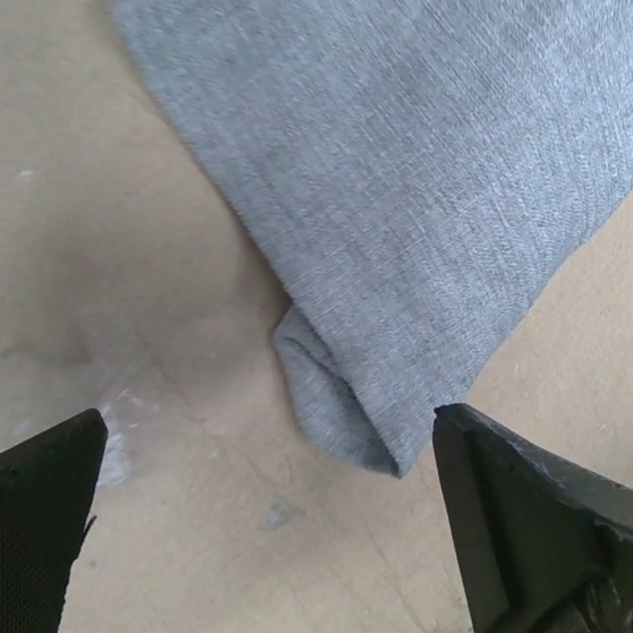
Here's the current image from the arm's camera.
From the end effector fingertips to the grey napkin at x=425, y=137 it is 8.5 centimeters.
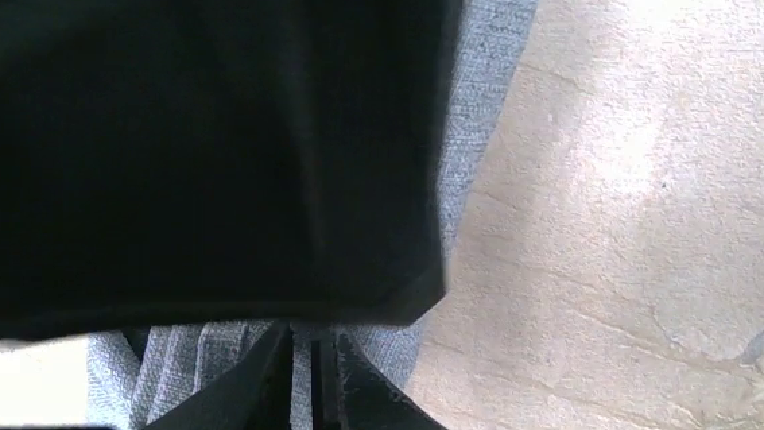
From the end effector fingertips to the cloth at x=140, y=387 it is 5.3 centimeters.
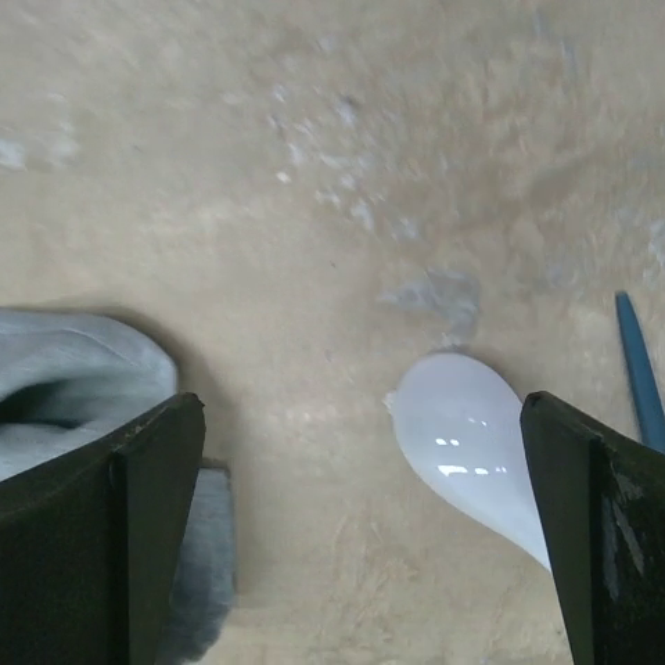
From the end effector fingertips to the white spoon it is 6.0 centimeters.
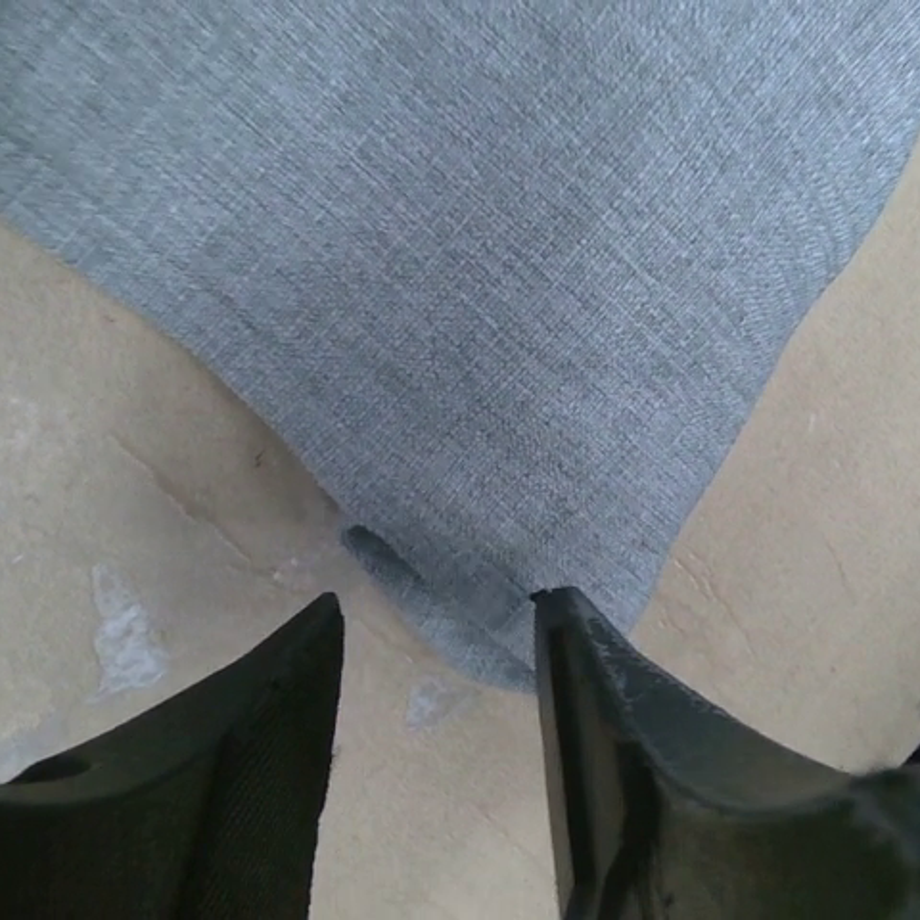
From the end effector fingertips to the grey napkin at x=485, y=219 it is 6.8 centimeters.
